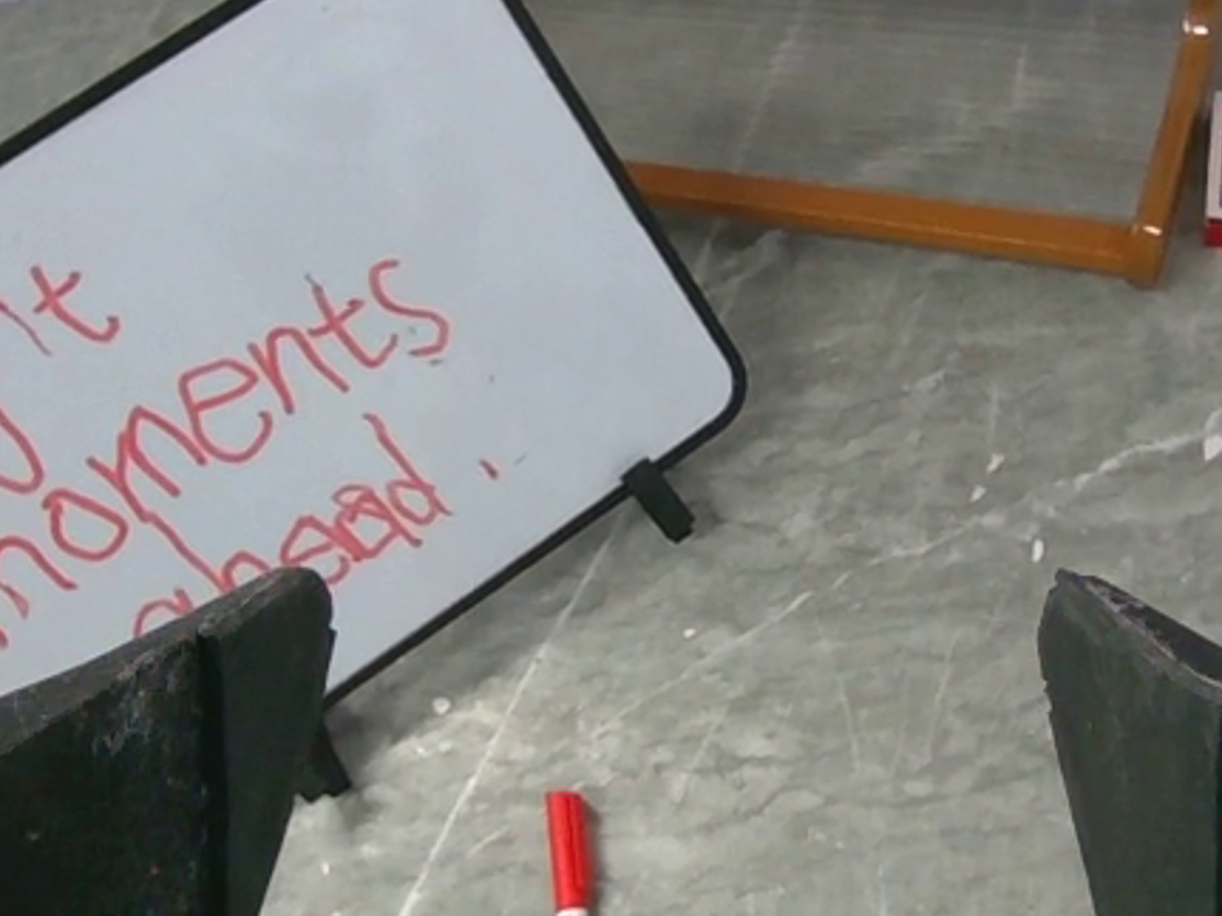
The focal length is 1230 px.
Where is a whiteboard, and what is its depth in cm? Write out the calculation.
Position in the image: (287, 321)
Edge pixels: (18, 137), (359, 677)
Size in the image = √((359 - 18)² + (677 - 137)²) = 639 px
Physical size ≈ 20.8 cm
Distance = focal length · physical size / size in the image = 1230 · 20.8 / 639 = 40.0 cm
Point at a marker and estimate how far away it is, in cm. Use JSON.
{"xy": [571, 840], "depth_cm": 41.3}
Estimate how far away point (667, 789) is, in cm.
42.5
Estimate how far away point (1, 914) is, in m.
0.08
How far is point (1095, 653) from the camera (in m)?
0.12
